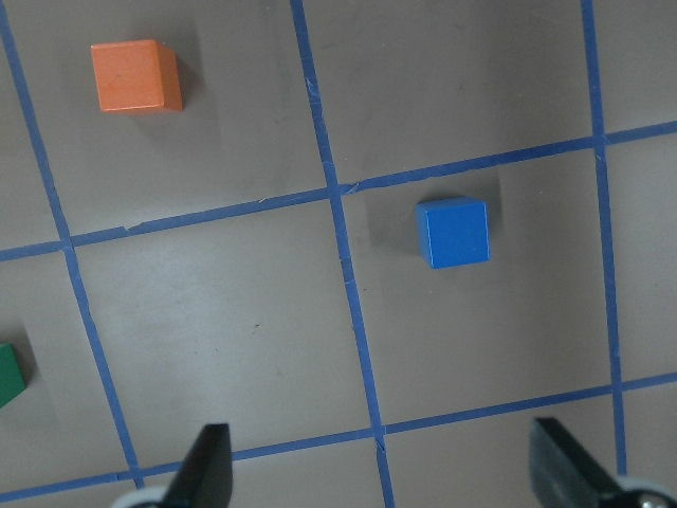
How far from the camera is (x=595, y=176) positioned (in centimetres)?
43.1

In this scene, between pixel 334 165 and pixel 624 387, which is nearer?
pixel 334 165

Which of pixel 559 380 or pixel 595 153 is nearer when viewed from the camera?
pixel 595 153

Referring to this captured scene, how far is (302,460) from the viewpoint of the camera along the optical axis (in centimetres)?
48.5

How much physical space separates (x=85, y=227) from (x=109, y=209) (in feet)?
0.092

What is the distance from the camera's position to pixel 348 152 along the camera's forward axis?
425 millimetres

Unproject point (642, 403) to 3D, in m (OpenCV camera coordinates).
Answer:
(0.293, 0.145, 0.476)

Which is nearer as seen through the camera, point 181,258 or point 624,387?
point 181,258

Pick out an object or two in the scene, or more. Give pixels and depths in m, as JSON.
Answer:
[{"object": "blue block", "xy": [455, 232], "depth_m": 0.388}]

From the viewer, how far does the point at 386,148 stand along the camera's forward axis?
424mm

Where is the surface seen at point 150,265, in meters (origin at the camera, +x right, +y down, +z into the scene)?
(-0.171, 0.010, 0.443)

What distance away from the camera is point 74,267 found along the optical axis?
442mm

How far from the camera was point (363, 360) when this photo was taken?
0.464 metres

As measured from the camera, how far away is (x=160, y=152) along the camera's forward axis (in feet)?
1.388

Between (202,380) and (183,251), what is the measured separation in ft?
0.411

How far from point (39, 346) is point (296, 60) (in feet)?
1.151

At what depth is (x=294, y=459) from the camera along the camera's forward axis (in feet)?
1.590

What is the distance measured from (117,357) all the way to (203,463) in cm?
38.5
